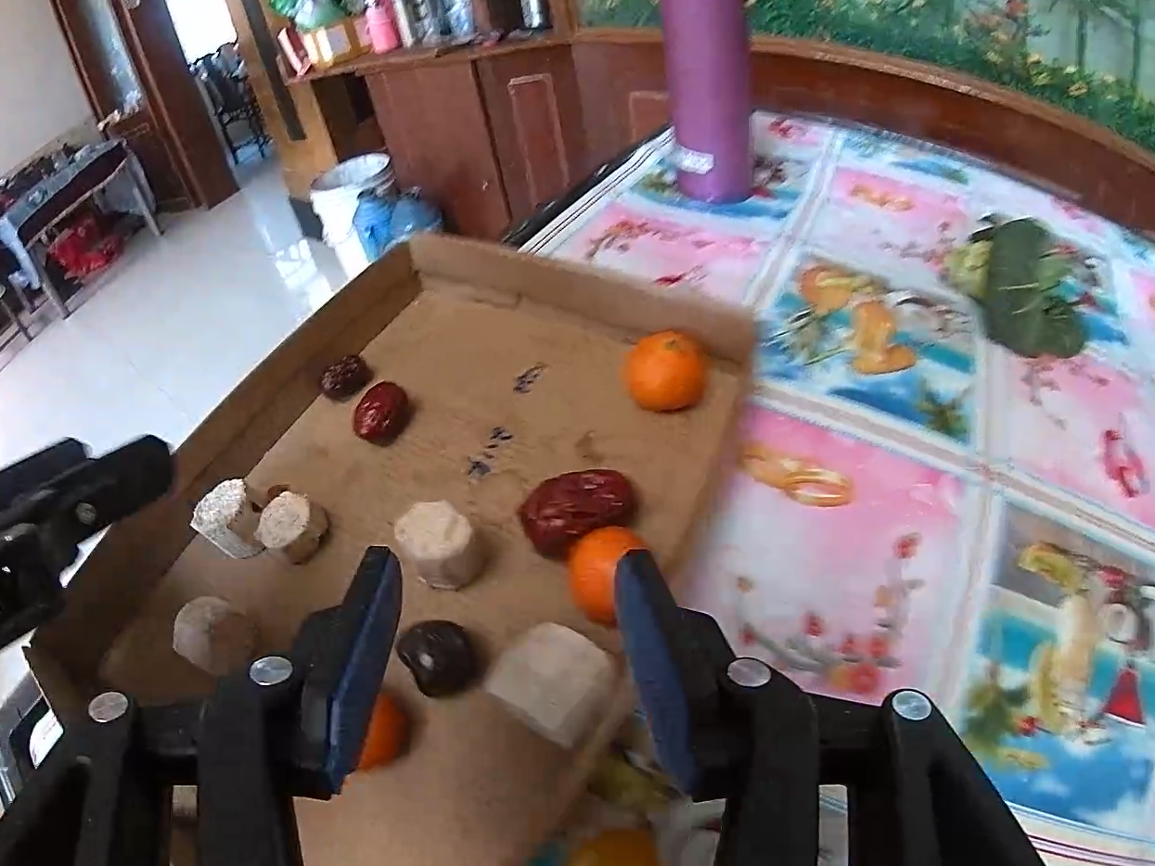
<question>If the picture were reflected across its vertical centre line, is the purple flask near 704,61 then to the left or right of the pale cylinder near 440,543?</question>
<answer>left</answer>
<question>If a depth image from this camera shows near things brighter, would the purple flask near 704,61 appear brighter than the dark date near 435,659?</question>
<answer>no</answer>
<question>If the purple flask near 704,61 were mistakenly moved to exactly where the pale cylinder near 440,543 is, would it shift to the left or right?</question>
<answer>left</answer>
